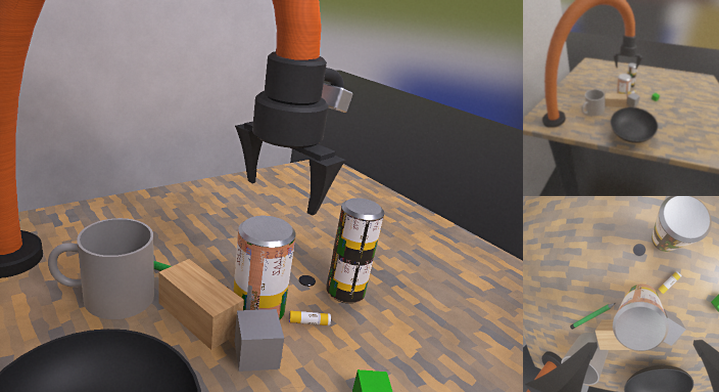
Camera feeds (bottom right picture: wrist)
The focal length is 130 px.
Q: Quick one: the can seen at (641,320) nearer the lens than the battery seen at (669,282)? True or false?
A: True
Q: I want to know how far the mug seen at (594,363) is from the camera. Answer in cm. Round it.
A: Roughly 22 centimeters
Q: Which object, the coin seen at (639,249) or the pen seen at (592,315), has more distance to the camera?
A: The pen
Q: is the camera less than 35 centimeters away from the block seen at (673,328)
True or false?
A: True
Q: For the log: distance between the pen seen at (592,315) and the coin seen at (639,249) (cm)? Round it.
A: Roughly 16 centimeters
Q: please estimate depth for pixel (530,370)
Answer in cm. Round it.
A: Roughly 183 centimeters
